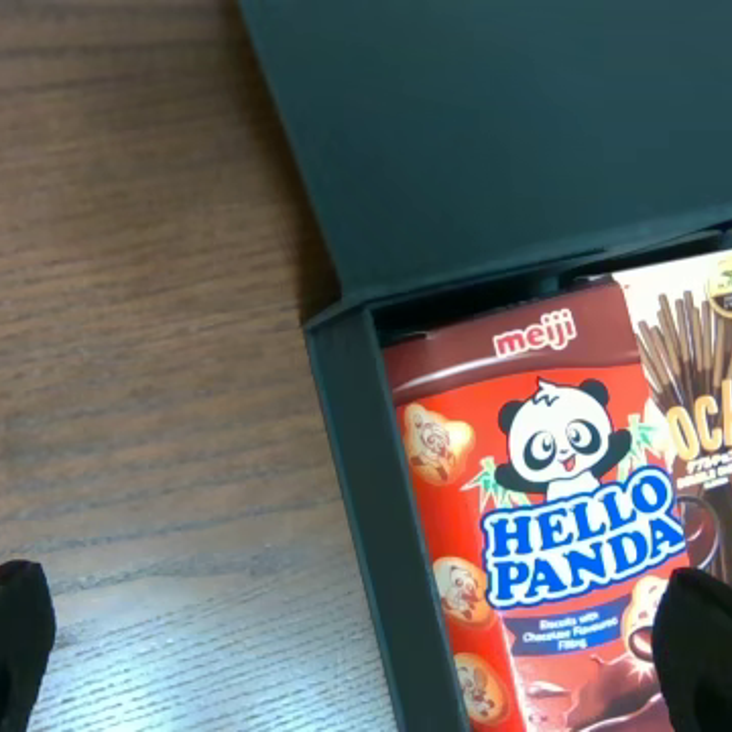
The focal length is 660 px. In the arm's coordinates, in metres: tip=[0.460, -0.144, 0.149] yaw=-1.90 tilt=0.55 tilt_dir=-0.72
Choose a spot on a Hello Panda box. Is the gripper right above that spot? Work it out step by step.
Hello Panda box: at (568, 529)
Where the gripper would land: (251, 476)
Offset right in the picture ≈ 0.078 m
Offset up in the picture ≈ -0.006 m
Picture right, in the arm's axes = (cos(yaw), sin(yaw)) = (cos(-1.90), sin(-1.90)) = (-0.323, -0.946)
Picture up, in the arm's axes = (-sin(yaw), cos(yaw)) = (0.946, -0.323)
Move = offset right × picture right + offset up × picture up = 0.078 × (-0.323, -0.946) + (-0.006) × (0.946, -0.323) = (-0.031, -0.072) m
New position = tip + move = (0.460, -0.144) + (-0.031, -0.072) = (0.429, -0.216) m
Length of the move = √((-0.031)² + (-0.072)²) = 0.078 m
Lined up (within 0.02 m)? 0.078 ≥ 0.02, so no
